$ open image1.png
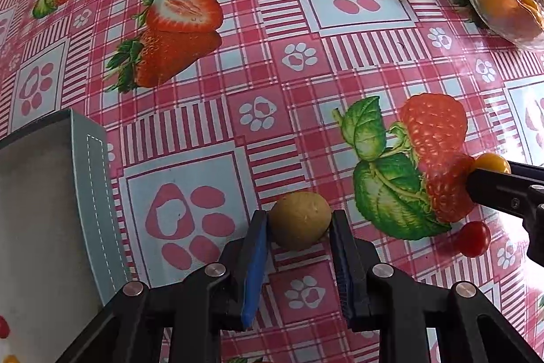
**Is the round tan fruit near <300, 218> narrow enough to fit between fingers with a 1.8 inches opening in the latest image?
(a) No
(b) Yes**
b

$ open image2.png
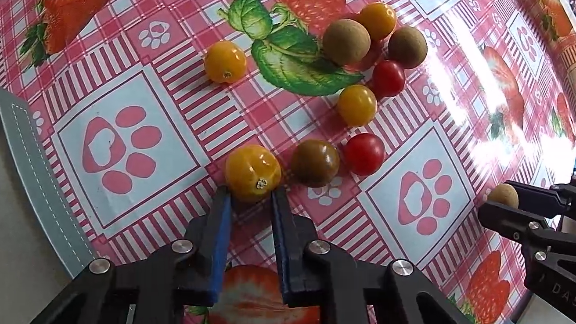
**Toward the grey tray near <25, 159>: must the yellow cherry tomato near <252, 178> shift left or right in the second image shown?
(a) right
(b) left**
b

